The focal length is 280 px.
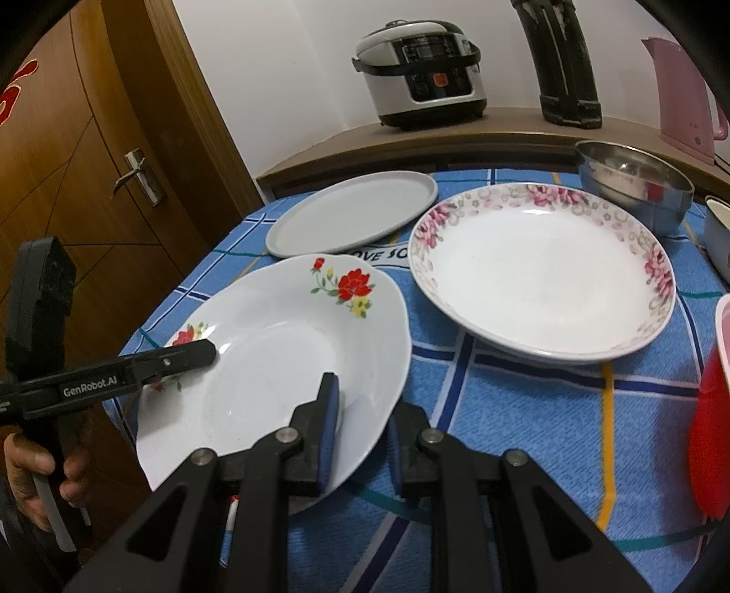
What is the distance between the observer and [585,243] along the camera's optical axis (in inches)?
5.74

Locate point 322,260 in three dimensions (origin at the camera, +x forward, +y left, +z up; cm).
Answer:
(18.5, 2.3, 3.4)

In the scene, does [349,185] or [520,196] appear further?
[349,185]

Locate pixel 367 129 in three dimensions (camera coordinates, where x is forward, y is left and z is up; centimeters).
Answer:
(57.0, -2.7, 43.9)

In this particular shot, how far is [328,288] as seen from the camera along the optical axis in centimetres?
17.6

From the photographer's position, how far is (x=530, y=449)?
86mm

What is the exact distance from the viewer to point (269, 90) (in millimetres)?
476

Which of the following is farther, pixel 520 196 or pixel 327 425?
pixel 520 196

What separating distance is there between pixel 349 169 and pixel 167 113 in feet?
1.330

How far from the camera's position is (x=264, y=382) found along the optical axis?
0.156m

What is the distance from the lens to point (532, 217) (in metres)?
0.183

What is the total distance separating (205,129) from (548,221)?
548mm

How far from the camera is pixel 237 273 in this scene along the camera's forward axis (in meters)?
0.294

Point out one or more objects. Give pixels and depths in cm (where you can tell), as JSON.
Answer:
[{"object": "steel bowl", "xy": [634, 183]}, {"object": "whole pink-flowered plate", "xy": [543, 274], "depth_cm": 14.5}, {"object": "door handle", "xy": [137, 176], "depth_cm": 43.2}]

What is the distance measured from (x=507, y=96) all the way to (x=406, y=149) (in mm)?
445

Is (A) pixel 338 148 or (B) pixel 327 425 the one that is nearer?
(B) pixel 327 425

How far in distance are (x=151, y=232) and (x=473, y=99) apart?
0.707 metres

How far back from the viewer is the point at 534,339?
0.382 feet
